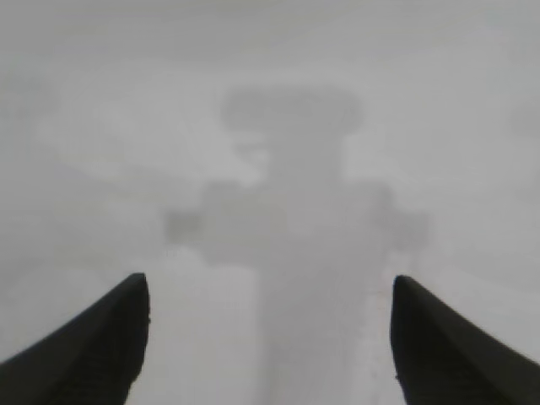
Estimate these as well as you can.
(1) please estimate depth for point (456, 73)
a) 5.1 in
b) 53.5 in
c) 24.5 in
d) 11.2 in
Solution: d) 11.2 in
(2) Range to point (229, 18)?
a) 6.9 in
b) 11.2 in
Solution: b) 11.2 in
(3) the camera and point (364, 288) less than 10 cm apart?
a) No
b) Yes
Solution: a) No
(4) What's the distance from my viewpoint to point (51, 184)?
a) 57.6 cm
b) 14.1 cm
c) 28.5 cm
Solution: c) 28.5 cm
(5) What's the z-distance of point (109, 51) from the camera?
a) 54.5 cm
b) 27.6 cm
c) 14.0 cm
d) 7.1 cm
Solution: b) 27.6 cm
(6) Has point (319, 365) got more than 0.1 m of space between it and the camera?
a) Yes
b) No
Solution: a) Yes
